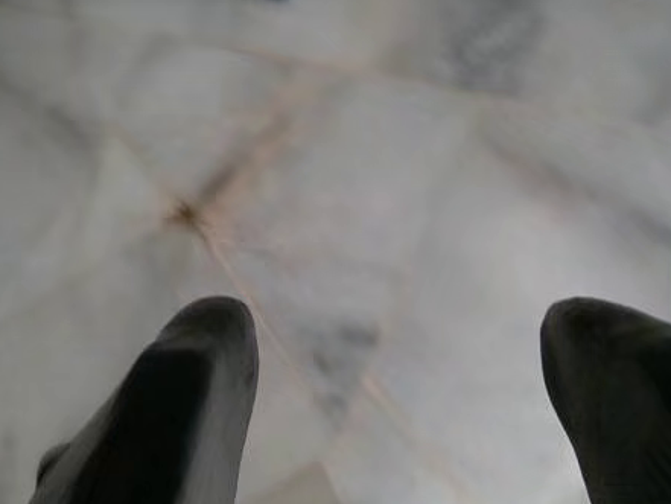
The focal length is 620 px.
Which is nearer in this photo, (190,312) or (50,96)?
(190,312)

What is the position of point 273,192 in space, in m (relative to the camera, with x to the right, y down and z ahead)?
(-0.074, -0.069, 0.731)

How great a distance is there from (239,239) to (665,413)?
66.3 centimetres

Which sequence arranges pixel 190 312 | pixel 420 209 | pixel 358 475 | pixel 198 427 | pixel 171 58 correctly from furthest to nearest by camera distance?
pixel 171 58 → pixel 420 209 → pixel 358 475 → pixel 190 312 → pixel 198 427

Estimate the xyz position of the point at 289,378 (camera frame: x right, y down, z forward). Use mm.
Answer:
(-49, 137, 655)

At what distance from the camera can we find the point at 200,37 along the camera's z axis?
81.9 cm

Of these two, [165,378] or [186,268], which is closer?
[165,378]

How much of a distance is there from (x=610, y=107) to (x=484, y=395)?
40.5 centimetres

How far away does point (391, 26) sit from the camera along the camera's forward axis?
80.5 cm

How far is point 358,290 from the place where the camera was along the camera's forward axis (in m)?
0.678

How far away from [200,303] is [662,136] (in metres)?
0.809

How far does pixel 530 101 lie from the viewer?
2.535 ft

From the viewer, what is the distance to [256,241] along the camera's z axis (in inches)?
27.89

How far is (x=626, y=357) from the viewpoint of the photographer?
0.076m

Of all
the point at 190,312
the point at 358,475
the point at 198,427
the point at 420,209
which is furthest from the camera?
the point at 420,209

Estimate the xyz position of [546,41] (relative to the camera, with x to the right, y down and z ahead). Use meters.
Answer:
(0.270, -0.267, 0.804)

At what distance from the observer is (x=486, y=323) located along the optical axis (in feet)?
2.152

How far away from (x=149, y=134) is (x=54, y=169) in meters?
0.138

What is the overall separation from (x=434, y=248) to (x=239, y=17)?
411mm

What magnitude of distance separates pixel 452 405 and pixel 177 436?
0.608 m

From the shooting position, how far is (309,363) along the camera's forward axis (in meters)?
0.658

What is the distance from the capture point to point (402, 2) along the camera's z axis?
0.816 meters

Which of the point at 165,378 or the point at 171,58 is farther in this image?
the point at 171,58
